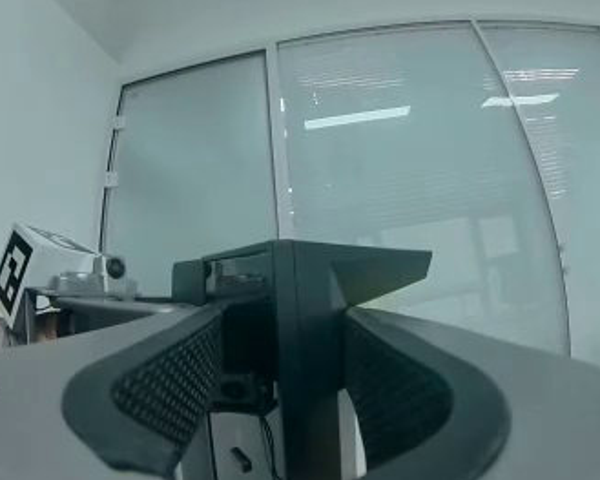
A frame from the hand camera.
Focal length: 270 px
Point 139,247: less than 59 centimeters from camera?
Answer:
nope
What's the range from the camera to point 285,143? No need to be exact.
Answer:
108 centimeters
What's the distance between point 349,201 and point 296,68? No need to be exact.
Answer:
67 centimeters
How far is point 92,88 from where the picture was taken? No need to be exact.
Answer:
103 centimeters
Could you estimate how far point 256,44 is from the camera? No need to be exact.
Answer:
111 centimeters
